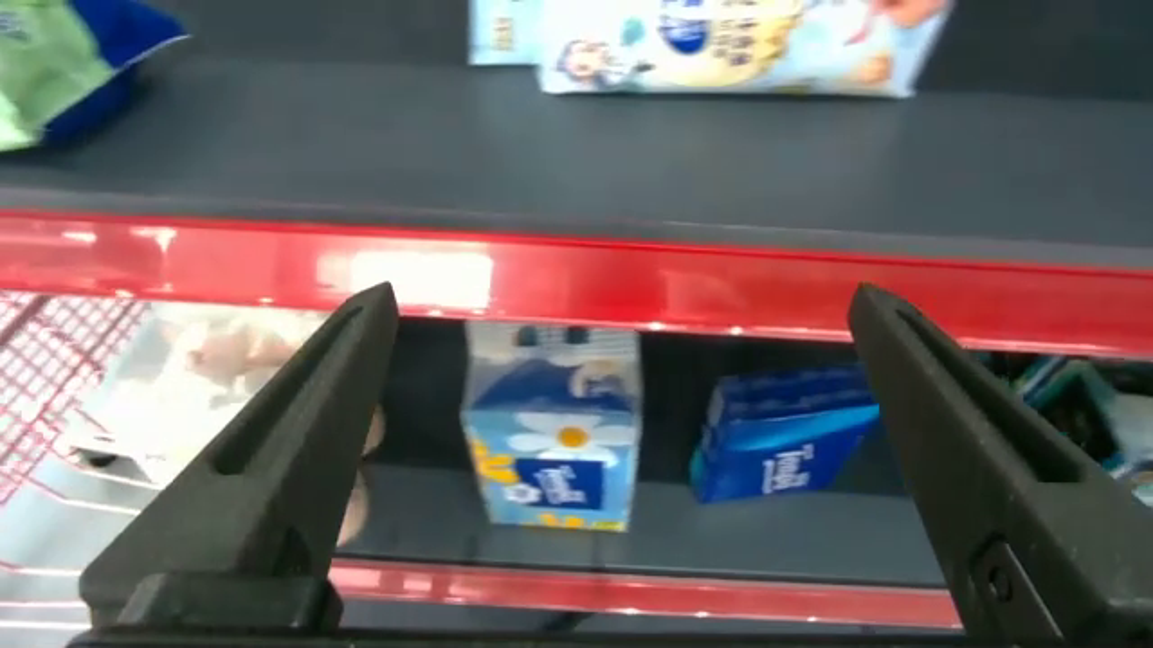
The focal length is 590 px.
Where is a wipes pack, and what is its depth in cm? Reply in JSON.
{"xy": [622, 45], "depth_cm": 29.6}
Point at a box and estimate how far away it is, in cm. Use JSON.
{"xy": [789, 422], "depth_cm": 50.5}
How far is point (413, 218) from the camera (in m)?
0.255
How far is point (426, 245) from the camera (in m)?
0.247
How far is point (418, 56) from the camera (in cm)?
34.7
